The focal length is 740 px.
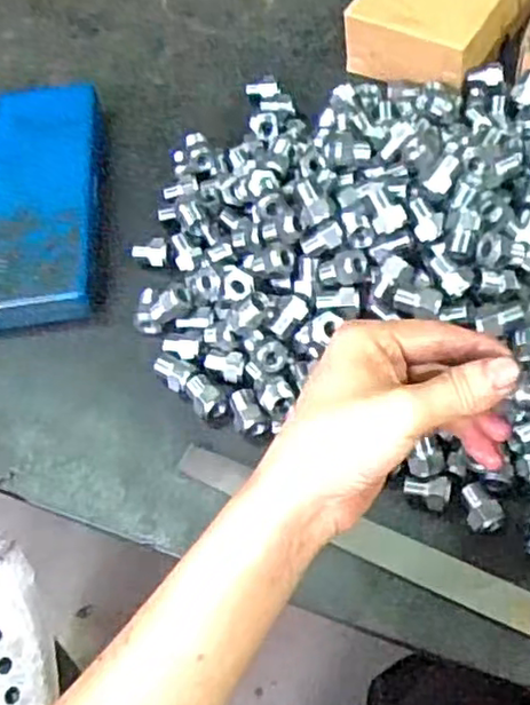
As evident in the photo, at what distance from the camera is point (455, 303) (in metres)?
0.476

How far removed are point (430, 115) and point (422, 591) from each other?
0.375m

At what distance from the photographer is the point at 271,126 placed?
640mm

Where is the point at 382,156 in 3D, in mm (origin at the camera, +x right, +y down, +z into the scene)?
(83, -137, 523)

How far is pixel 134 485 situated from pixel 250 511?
0.700 feet

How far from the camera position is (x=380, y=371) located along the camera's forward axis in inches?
12.48

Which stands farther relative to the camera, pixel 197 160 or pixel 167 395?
pixel 197 160

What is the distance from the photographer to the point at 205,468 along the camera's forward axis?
0.497 m

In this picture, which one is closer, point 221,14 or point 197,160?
point 197,160

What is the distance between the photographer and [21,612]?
490mm

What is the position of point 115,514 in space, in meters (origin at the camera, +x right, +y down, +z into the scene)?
(-0.100, 0.108, 0.496)

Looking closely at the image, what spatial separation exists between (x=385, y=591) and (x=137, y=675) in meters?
0.188

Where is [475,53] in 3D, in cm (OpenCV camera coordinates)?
(18.2, -25.8, 64.7)

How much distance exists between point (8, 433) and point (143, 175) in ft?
0.836

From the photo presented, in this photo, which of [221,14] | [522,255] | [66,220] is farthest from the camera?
[221,14]

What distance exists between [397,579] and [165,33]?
0.596 m

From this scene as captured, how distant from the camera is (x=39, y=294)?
57.5cm

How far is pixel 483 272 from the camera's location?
0.472 metres

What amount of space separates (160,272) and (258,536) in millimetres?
328

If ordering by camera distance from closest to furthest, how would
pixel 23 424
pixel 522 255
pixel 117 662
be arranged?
1. pixel 117 662
2. pixel 522 255
3. pixel 23 424

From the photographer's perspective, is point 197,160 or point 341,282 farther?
point 197,160

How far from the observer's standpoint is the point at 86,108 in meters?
0.670

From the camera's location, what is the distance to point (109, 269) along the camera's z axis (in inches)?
23.06
